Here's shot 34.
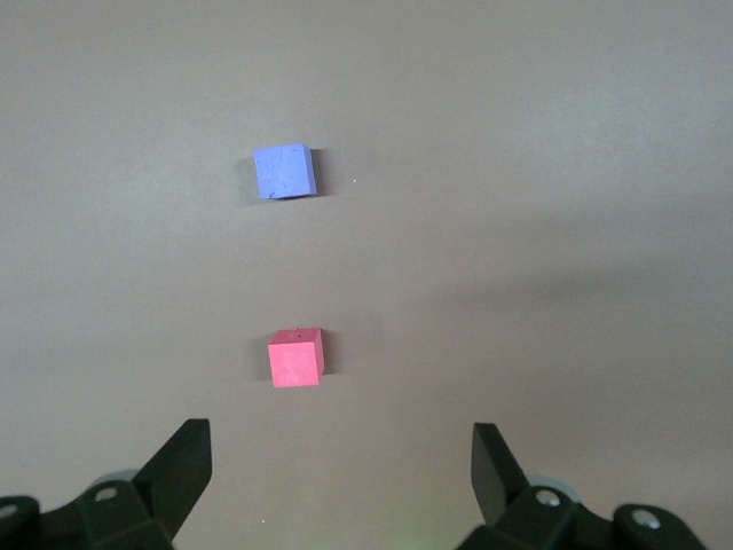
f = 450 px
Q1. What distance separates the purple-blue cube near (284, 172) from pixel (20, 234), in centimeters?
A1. 39.4 cm.

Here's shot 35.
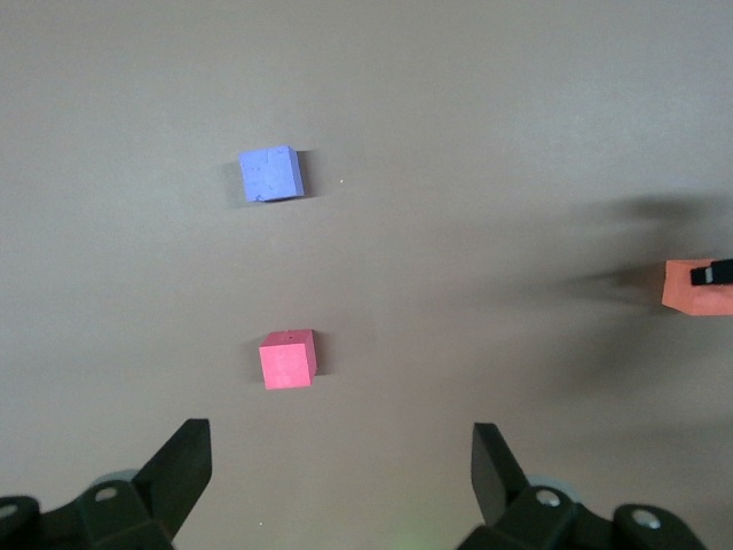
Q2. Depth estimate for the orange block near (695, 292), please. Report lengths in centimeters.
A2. 54.6 cm.

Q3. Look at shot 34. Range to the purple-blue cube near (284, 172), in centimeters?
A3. 52.8 cm.

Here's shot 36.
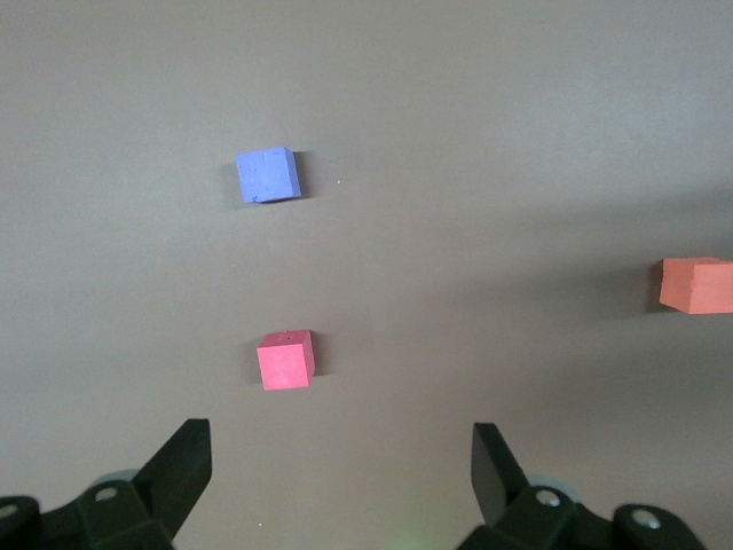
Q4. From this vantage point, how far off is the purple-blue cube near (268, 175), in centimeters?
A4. 53.0 cm.

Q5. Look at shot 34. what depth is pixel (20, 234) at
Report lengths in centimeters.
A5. 60.6 cm.

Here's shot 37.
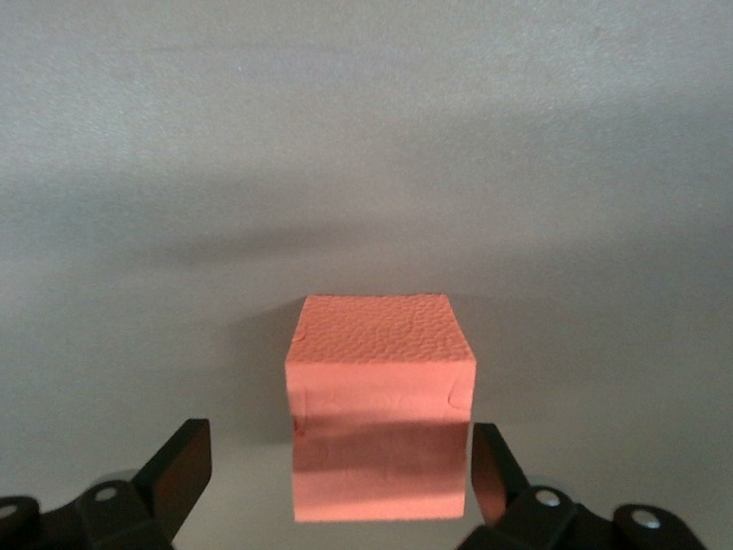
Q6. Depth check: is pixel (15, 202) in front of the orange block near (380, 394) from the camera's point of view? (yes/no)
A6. No.

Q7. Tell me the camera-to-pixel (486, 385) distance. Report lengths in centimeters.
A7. 20.1 cm.

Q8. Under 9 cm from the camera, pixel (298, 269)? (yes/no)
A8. No.

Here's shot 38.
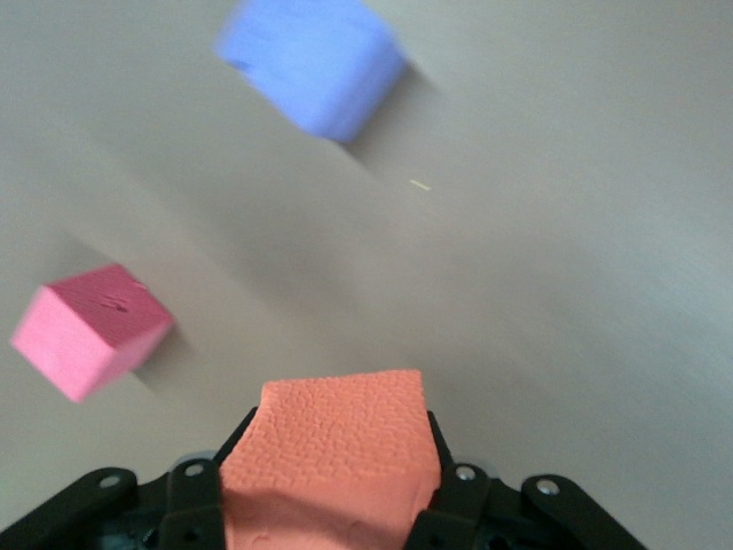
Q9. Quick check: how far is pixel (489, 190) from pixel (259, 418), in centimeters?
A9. 18.2 cm.

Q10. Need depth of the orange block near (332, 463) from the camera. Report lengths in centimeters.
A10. 11.5 cm.

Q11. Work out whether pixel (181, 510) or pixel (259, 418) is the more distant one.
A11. Pixel (259, 418).

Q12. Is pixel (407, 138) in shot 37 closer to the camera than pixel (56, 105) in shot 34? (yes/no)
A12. Yes.

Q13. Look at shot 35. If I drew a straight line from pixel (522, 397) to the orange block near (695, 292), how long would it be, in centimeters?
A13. 25.6 cm.

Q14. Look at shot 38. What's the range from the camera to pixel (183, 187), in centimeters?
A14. 30.1 cm.

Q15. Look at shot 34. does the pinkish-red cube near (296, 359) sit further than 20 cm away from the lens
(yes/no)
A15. Yes.

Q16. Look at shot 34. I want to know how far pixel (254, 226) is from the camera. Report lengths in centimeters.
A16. 59.9 cm.

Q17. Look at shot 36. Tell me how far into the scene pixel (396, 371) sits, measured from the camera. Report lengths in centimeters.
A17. 63.4 cm.

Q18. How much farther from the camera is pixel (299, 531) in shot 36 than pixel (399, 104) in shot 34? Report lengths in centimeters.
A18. 11.8 cm.

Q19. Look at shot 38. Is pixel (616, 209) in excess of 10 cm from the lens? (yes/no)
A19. Yes.

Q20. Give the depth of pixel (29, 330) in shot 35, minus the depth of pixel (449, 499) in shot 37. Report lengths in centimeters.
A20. 48.4 cm.

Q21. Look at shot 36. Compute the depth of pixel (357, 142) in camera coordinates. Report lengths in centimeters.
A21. 57.8 cm.

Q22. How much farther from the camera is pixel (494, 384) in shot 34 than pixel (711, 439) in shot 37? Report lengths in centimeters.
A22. 42.1 cm.

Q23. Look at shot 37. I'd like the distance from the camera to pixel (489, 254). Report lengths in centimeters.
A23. 18.2 cm.

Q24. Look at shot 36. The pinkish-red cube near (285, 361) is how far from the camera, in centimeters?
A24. 57.3 cm.

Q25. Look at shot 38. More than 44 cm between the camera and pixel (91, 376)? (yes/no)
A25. No.

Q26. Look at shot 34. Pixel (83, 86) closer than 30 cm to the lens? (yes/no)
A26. No.

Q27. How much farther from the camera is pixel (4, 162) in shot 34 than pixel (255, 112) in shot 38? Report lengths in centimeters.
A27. 31.2 cm.

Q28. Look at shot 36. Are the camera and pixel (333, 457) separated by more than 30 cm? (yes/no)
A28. Yes.

